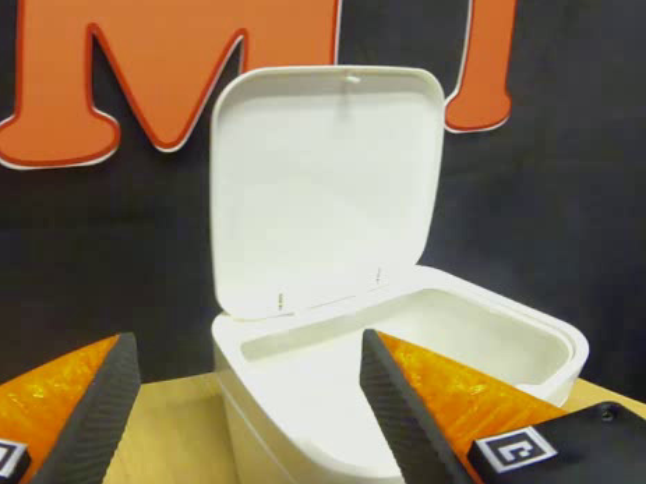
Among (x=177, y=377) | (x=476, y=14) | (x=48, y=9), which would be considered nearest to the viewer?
(x=48, y=9)

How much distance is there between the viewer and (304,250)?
0.320 m

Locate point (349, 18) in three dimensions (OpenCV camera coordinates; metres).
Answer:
(0.034, -0.250, 0.397)

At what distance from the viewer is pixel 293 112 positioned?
0.884 ft

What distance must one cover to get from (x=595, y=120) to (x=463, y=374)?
66.4cm

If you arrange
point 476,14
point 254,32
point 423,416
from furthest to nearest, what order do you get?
point 476,14 > point 254,32 > point 423,416

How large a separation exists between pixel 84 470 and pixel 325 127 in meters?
0.259

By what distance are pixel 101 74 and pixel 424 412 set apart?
363 mm

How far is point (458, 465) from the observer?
0.284ft

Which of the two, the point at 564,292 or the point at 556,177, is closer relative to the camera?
the point at 556,177

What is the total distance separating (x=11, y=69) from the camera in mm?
276

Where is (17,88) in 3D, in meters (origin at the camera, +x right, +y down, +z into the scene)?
(-0.253, -0.136, 0.286)

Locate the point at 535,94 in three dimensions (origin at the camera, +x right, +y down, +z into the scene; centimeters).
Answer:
(32.2, -22.5, 57.4)

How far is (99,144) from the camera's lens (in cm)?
34.6

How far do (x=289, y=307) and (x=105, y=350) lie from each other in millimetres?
204

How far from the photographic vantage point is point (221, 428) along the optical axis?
504 millimetres

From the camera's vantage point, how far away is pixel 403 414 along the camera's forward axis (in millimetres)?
117

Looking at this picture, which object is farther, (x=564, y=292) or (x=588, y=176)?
(x=564, y=292)

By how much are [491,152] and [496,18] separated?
20.2 cm

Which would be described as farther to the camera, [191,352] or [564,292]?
[564,292]

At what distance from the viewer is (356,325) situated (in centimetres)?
36.1

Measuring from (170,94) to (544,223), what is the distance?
58.7 cm

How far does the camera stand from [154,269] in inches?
17.50
